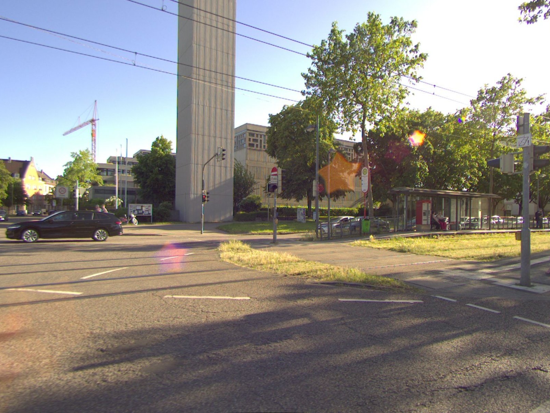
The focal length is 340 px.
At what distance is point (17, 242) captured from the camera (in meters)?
13.2

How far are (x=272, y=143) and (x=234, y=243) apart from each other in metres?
39.8

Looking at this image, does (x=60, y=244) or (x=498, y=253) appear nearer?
(x=498, y=253)

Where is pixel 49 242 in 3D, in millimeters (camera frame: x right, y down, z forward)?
(-9250, 1405, 13742)

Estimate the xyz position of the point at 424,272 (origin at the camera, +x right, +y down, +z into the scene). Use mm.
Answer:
(3443, 1454, 7833)

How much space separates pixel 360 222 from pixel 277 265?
37.5ft

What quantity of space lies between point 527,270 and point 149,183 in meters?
62.3

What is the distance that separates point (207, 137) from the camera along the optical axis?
119 feet

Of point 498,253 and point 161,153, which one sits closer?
point 498,253

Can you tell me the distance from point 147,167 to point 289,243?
5642 centimetres

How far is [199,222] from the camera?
3113cm

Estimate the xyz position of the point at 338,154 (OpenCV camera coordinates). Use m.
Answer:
(8.86, -7.05, 47.78)

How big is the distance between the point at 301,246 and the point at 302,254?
2187mm

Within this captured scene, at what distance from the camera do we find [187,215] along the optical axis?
115ft

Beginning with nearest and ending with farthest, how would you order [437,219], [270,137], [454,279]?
[454,279] < [437,219] < [270,137]

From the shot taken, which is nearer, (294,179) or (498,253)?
(498,253)

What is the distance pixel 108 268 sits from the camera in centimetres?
773

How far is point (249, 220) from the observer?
32334 millimetres

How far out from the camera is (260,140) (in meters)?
56.1

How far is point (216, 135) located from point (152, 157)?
1282 inches

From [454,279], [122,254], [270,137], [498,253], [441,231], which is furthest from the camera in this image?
[270,137]

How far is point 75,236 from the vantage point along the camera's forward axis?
1691 cm

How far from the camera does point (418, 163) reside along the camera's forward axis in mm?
37341
